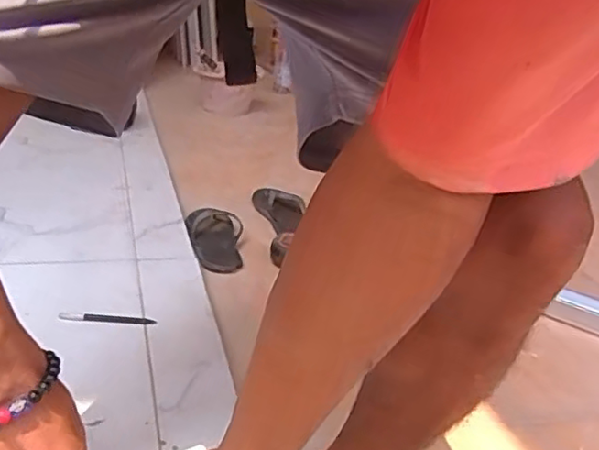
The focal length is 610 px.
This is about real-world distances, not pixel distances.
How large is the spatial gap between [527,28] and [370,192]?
107 mm

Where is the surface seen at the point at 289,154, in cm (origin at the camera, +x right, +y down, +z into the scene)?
(-3.2, -19.0, 167.1)

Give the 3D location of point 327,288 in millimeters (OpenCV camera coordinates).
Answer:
(14, 35, 342)

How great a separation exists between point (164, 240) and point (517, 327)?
0.826m

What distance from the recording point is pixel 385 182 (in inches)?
12.57

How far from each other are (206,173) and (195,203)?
139 mm

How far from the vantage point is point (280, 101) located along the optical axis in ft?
7.819

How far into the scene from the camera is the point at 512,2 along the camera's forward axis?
248 millimetres

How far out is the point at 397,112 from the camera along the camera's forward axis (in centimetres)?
29.7

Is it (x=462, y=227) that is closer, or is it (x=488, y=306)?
(x=462, y=227)

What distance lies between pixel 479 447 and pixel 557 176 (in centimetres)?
60.1

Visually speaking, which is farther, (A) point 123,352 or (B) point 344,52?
(A) point 123,352

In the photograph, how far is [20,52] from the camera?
0.414 m

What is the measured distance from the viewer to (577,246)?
0.376m

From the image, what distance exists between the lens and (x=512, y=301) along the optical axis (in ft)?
1.312

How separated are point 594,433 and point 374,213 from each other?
0.709 metres

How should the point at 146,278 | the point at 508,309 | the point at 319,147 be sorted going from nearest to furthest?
1. the point at 508,309
2. the point at 319,147
3. the point at 146,278

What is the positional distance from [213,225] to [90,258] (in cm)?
28.5

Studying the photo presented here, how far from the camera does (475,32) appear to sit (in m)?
0.258

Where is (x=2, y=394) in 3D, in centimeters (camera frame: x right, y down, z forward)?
(-16.6, 9.5, 32.0)

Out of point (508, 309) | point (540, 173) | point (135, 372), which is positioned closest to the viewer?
point (540, 173)

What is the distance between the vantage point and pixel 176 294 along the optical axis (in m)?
0.978

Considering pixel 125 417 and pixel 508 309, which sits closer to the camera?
pixel 508 309
